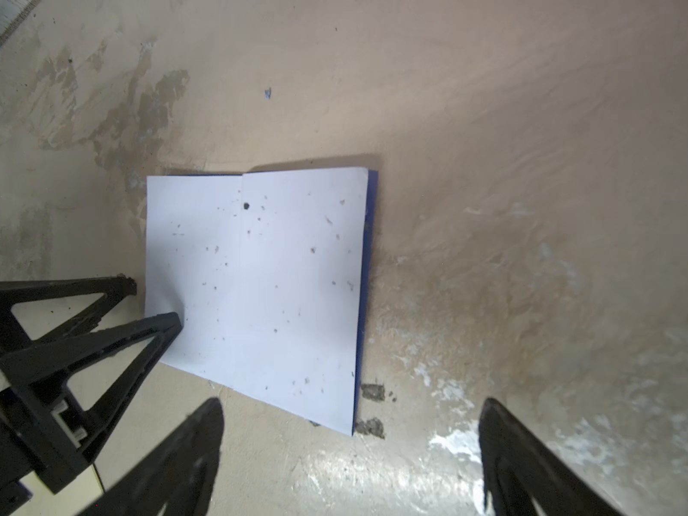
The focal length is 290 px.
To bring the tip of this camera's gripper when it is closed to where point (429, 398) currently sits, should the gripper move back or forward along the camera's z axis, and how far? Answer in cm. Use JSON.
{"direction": "forward", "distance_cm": 4.0}

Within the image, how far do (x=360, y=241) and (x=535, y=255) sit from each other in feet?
0.262

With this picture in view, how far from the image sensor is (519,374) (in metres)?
0.120

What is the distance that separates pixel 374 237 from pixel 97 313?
0.220m

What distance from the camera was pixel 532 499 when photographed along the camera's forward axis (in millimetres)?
69

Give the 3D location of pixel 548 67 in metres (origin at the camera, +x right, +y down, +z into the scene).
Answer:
(0.088, -0.076, 0.120)

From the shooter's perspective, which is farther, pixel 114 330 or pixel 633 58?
pixel 114 330

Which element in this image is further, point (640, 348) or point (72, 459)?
point (72, 459)

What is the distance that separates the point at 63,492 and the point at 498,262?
1.294 ft

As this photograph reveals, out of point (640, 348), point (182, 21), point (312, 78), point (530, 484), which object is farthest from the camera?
point (182, 21)

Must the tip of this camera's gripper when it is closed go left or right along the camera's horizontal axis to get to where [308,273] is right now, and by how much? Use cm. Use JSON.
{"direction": "left", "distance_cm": 2.3}

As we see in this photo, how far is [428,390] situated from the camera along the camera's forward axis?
5.35 inches

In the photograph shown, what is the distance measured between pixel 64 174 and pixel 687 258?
0.450 meters

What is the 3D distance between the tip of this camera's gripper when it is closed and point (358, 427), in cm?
6.3

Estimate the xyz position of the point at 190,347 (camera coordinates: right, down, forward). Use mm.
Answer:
(-107, 58, 205)

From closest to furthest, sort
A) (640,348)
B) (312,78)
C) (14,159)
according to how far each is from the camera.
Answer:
(640,348) < (312,78) < (14,159)

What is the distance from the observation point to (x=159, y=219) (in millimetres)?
226

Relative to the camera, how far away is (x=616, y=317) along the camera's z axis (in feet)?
0.353

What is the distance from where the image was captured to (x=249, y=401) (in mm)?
181

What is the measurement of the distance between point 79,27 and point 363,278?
38.2 cm

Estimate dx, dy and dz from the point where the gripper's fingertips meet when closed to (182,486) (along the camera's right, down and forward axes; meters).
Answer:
(-0.046, 0.007, -0.017)

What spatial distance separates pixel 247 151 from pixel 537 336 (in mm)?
187

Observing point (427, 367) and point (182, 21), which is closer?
point (427, 367)

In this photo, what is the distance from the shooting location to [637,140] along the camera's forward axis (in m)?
0.107

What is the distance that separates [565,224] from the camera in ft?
0.380

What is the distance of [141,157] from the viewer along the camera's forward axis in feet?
0.787

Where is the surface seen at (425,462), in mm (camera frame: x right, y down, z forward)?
(38, 89, 135)
